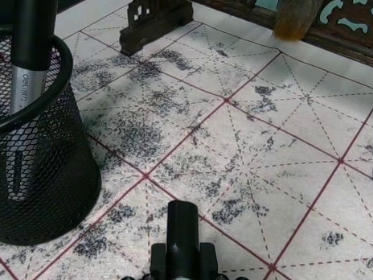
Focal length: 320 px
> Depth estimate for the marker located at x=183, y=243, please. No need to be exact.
Roughly 16 cm.
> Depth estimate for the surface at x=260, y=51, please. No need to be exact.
Roughly 32 cm.
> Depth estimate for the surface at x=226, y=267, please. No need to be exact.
Roughly 18 cm.
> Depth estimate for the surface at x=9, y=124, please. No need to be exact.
Roughly 12 cm.
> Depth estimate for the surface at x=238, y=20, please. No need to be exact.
Roughly 37 cm.
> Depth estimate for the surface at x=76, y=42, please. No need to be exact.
Roughly 33 cm.
